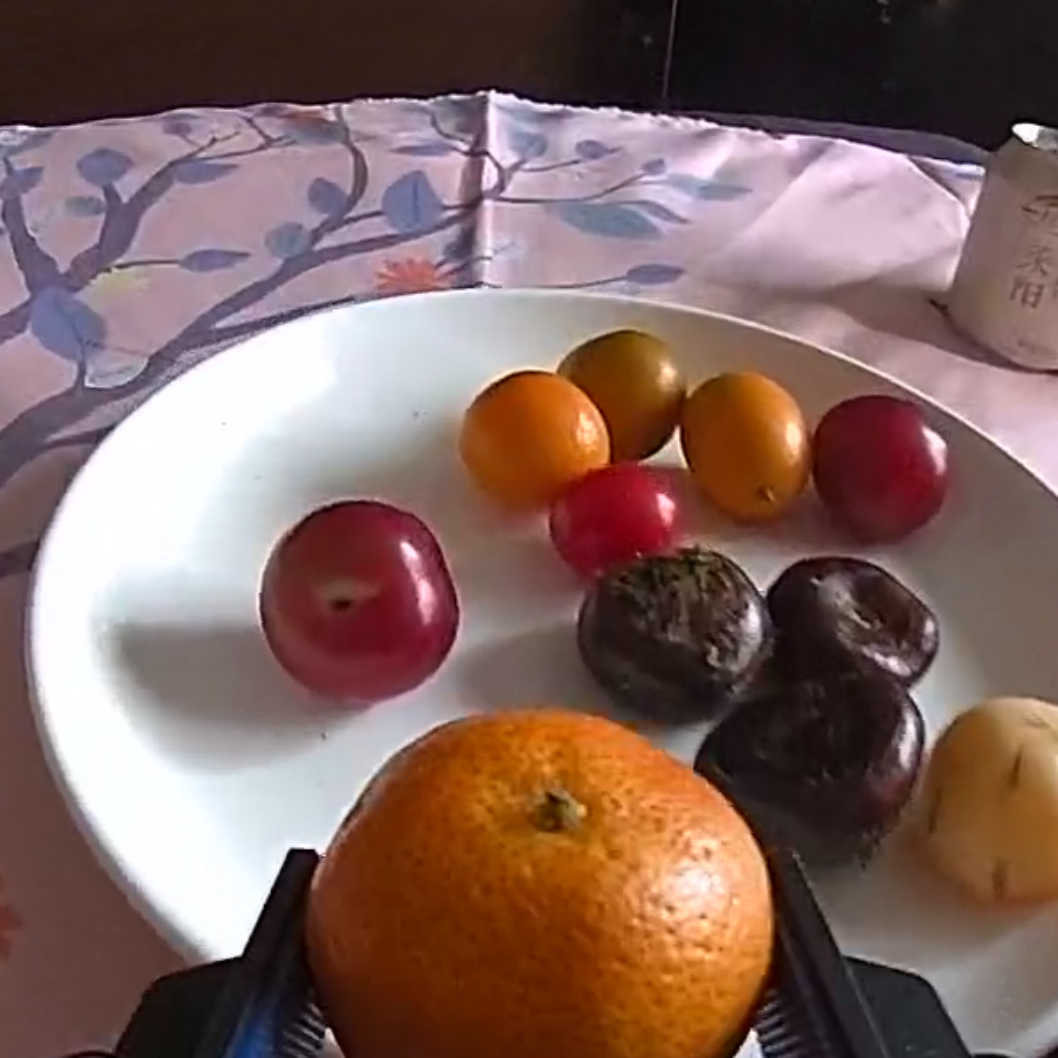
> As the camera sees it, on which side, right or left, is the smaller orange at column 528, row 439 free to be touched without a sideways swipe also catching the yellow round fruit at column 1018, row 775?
Left
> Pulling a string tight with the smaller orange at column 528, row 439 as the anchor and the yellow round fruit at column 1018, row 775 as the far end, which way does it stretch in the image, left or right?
Right
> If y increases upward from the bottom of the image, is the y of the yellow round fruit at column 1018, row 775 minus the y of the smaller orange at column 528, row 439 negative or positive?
Negative
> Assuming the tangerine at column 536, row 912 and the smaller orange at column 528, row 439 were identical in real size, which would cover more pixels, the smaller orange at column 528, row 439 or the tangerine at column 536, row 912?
The tangerine
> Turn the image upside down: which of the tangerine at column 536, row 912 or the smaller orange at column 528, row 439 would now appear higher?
The tangerine
